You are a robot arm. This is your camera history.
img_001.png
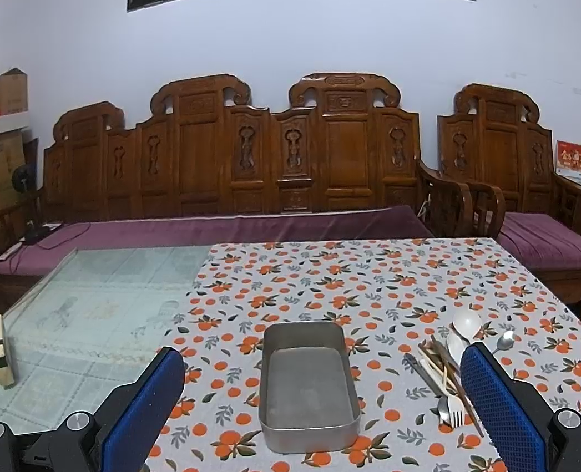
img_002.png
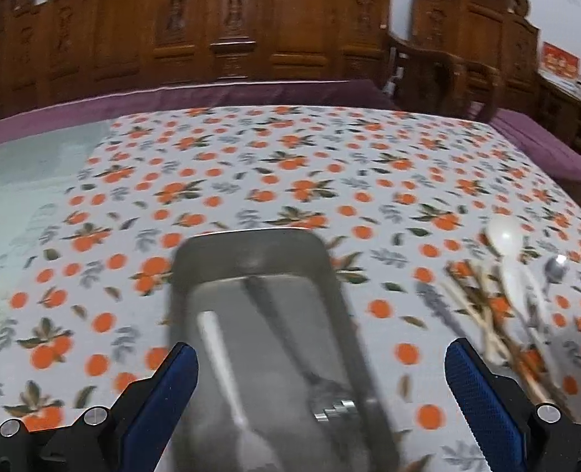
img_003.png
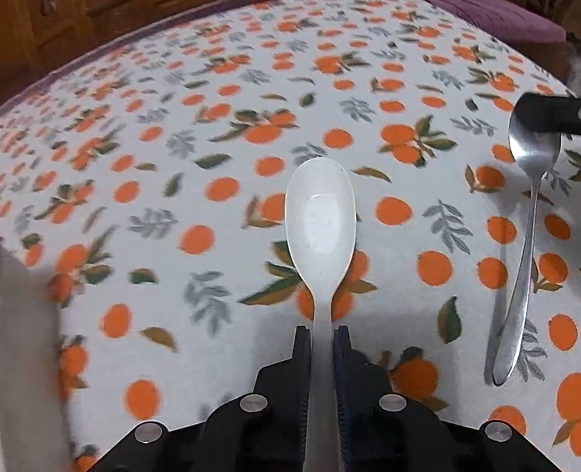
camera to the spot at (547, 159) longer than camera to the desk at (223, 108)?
no
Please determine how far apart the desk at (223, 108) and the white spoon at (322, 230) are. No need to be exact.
0.2 m
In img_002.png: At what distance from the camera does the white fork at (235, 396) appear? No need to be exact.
0.2 m
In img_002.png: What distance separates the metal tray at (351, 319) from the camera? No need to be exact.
0.2 m
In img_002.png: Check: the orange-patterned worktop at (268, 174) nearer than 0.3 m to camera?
no
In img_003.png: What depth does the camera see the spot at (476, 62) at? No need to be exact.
0.3 m
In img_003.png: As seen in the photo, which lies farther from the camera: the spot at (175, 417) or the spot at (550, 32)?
the spot at (550, 32)
